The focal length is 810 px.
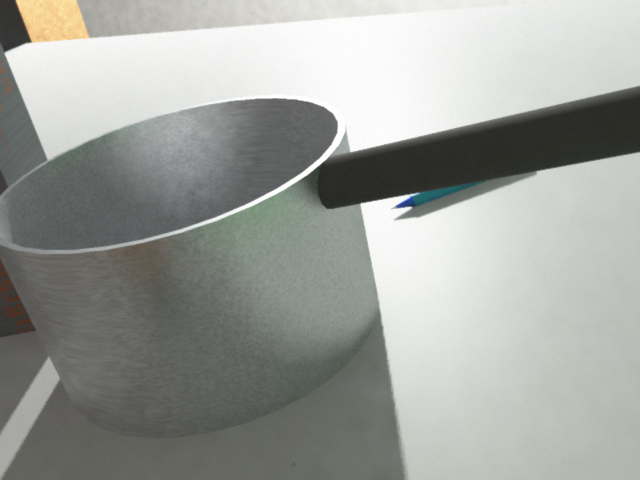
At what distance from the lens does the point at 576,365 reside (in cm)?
33.3

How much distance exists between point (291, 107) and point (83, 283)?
162mm

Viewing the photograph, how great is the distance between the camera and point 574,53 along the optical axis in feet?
2.26

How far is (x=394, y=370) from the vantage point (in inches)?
14.04

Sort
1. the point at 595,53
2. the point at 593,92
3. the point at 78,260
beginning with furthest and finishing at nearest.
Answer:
the point at 595,53
the point at 593,92
the point at 78,260

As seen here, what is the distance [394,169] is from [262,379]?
105mm

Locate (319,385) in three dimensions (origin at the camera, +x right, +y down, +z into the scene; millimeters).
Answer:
(0, 65, 358)

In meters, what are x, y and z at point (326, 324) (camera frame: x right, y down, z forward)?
(0.003, 0.037, 0.352)

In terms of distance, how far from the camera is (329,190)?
13.01 inches

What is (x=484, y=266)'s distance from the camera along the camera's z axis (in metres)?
0.42

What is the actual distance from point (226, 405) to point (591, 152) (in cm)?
17.8

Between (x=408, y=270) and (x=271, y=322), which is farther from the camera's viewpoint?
(x=408, y=270)

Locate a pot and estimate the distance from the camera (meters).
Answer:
(251, 268), 0.320 meters

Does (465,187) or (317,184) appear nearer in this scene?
(317,184)

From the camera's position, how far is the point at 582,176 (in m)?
0.48

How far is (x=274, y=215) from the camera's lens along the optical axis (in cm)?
31.8

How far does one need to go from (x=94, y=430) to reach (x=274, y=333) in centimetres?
10.1

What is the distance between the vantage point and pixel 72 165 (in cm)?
43.3
